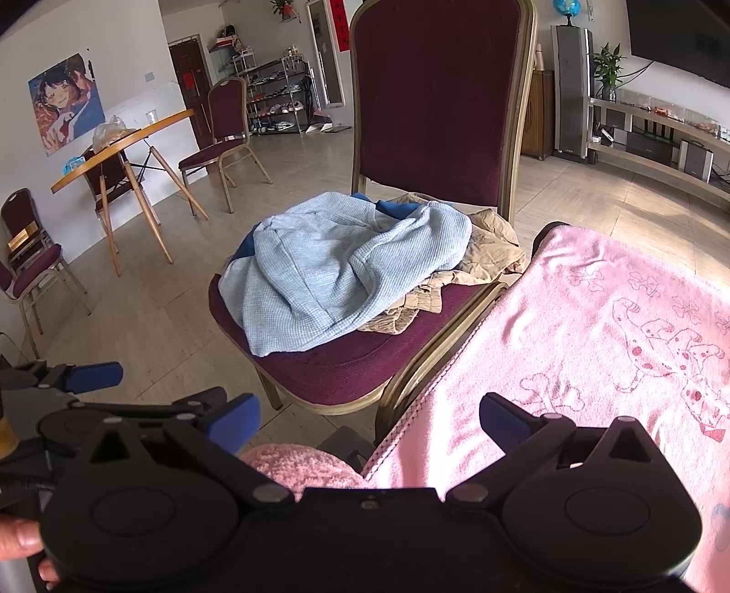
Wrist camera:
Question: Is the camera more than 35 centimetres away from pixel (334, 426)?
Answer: yes

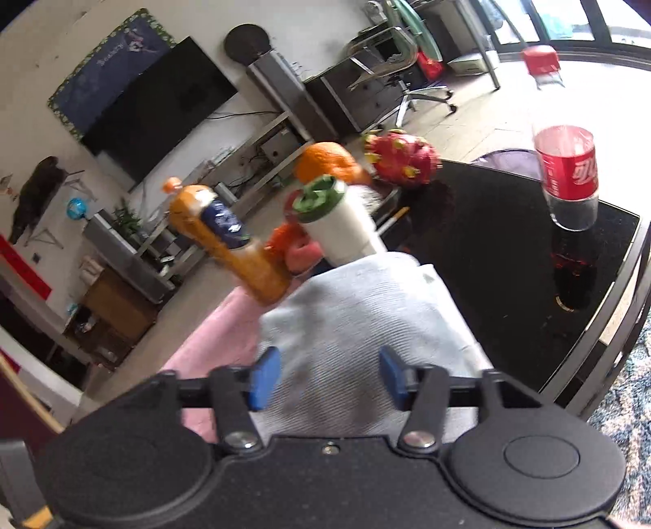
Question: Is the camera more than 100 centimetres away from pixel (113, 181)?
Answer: yes

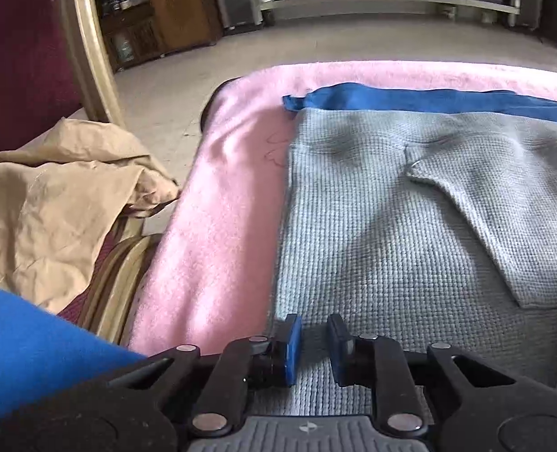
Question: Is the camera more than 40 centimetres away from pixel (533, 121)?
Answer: no

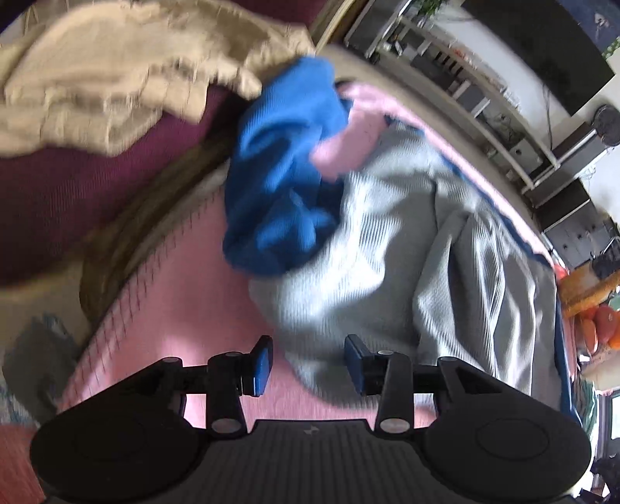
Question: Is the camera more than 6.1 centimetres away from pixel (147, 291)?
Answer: yes

